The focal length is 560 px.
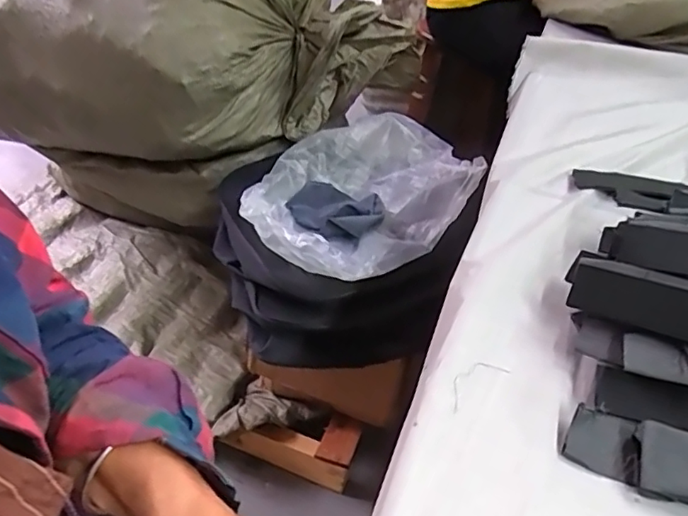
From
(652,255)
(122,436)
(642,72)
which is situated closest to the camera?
(122,436)

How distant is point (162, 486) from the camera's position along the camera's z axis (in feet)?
0.832

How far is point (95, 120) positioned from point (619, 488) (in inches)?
42.85

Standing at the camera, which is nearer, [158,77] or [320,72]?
[158,77]

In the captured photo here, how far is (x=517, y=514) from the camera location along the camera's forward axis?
363 mm

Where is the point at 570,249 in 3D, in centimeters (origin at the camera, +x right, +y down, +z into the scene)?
(23.2, -0.9, 57.1)

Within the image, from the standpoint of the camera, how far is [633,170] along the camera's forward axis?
70.1 cm

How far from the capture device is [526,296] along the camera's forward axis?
20.40 inches

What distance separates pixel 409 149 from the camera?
1.104 m

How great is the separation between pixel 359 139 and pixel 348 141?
2.2 cm

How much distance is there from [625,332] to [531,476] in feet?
0.480

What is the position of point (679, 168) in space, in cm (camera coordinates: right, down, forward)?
(46.7, -12.5, 77.1)

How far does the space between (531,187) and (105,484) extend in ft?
1.821

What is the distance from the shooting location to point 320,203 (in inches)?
40.11

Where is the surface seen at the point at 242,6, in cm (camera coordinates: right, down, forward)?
(-20.3, -50.2, 111.8)

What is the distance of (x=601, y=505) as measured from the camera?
370 mm

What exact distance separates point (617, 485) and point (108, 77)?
1.022 metres

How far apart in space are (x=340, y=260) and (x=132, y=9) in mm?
599

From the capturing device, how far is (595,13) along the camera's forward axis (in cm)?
111.5

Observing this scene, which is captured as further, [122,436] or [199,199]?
[199,199]

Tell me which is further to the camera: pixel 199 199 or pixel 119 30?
pixel 199 199

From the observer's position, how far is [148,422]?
0.920 ft

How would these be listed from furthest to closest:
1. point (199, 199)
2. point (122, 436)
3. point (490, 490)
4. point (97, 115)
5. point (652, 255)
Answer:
point (199, 199) → point (97, 115) → point (652, 255) → point (490, 490) → point (122, 436)
